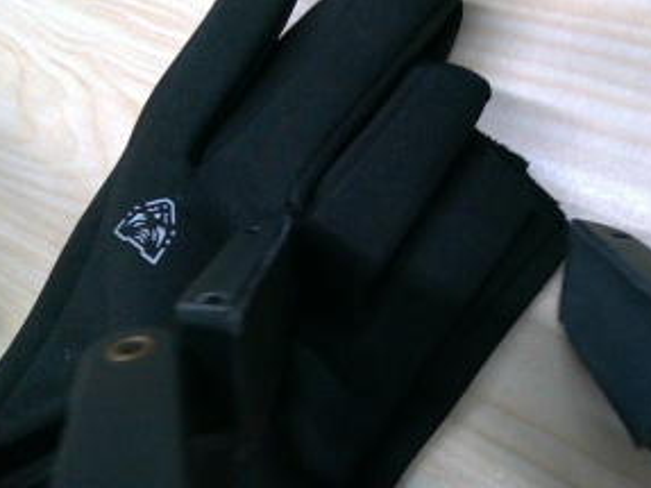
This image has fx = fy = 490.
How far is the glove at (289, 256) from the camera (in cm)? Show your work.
Actual size ≈ 8.9 cm
Edge pixels: (126, 147), (469, 378)
Apparent size = √((469 - 126)² + (378 - 147)²) = 414 px
Distance from the camera = focal length · actual size / apparent size = 490 · 8.9 / 414 = 10.5 cm
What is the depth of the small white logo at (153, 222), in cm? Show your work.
Actual size ≈ 1.1 cm
Edge pixels: (136, 245), (171, 201)
Apparent size = √((171 - 136)² + (245 - 201)²) = 56 px
Distance from the camera = focal length · actual size / apparent size = 490 · 1.1 / 56 = 9.6 cm
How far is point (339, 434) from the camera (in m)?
0.089
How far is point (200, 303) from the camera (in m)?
0.065
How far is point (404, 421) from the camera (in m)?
0.108
